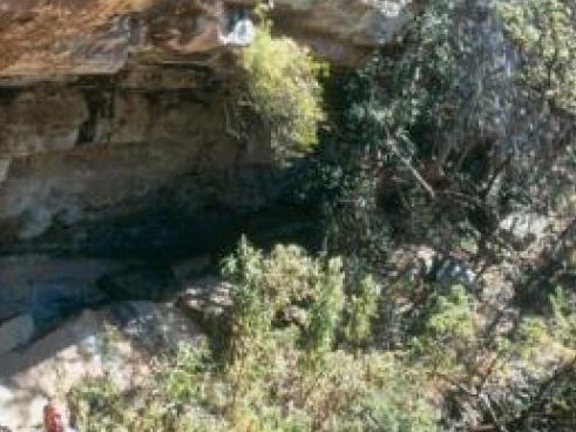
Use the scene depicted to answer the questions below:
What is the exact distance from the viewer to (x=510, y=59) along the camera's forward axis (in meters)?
8.14

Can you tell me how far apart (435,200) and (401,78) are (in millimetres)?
1106

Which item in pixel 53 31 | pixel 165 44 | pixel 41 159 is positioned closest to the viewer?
pixel 53 31

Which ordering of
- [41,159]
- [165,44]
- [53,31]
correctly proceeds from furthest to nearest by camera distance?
[41,159]
[165,44]
[53,31]

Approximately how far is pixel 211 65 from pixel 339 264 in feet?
5.21

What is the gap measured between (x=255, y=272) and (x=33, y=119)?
5.63ft

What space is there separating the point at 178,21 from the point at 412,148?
2773 millimetres

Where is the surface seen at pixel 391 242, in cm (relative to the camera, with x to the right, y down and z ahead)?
(81, 21, 858)

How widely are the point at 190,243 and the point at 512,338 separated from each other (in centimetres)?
262

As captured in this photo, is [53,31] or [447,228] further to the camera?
[447,228]

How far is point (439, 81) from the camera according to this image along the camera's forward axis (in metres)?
8.26

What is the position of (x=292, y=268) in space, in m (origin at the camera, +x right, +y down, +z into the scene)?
(0.03, 0.35, 7.27)

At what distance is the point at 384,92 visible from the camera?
804cm

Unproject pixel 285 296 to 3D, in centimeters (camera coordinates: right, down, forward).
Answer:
(-2, 52, 713)

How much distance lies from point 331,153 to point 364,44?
3.15 ft

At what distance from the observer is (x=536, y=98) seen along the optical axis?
8045 mm

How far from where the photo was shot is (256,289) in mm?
7084

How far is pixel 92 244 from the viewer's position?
823cm

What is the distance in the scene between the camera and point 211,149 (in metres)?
8.61

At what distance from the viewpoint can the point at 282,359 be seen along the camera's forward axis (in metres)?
6.94

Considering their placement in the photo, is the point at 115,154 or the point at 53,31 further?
the point at 115,154

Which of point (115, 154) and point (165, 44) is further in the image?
point (115, 154)

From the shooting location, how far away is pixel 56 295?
25.9ft
